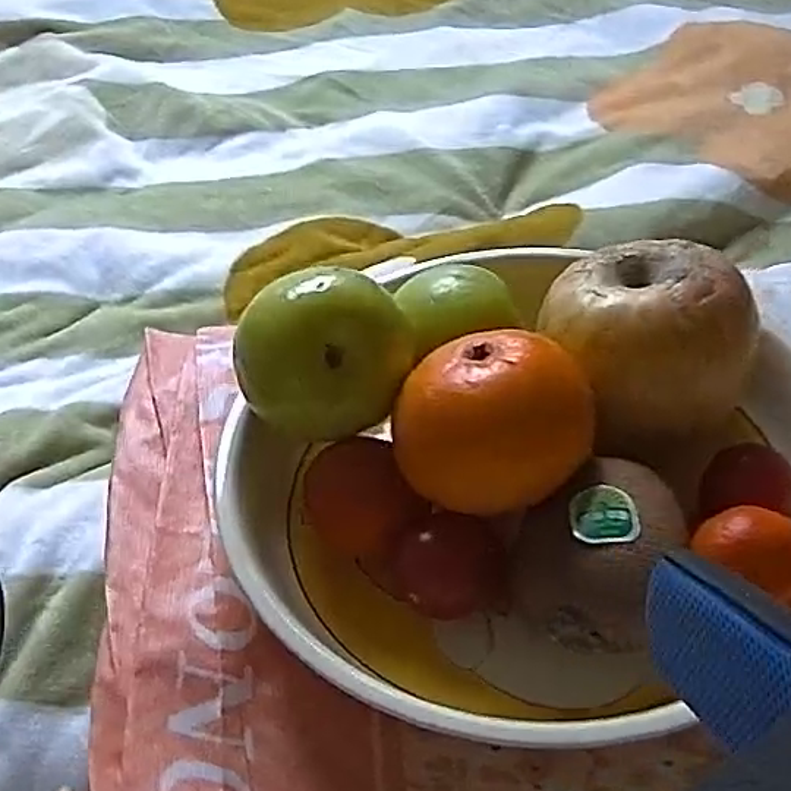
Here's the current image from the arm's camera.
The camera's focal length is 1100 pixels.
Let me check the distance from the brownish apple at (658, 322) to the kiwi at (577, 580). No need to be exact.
83 mm
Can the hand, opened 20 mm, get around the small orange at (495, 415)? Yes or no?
No
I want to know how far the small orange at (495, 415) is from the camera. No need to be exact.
289 mm
